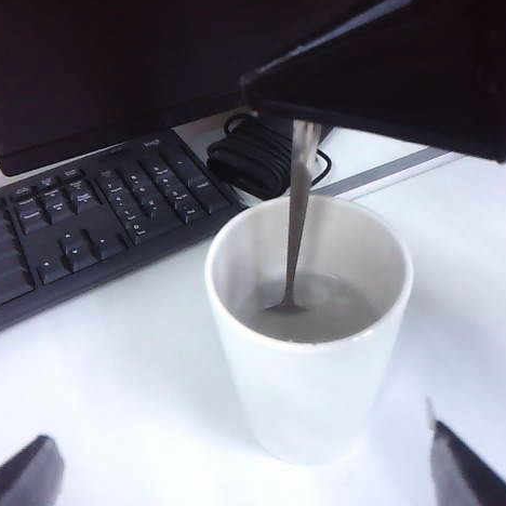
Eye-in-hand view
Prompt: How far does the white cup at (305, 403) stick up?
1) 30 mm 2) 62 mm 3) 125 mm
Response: 3)

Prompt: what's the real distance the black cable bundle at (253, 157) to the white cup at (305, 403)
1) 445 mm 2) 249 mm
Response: 2)

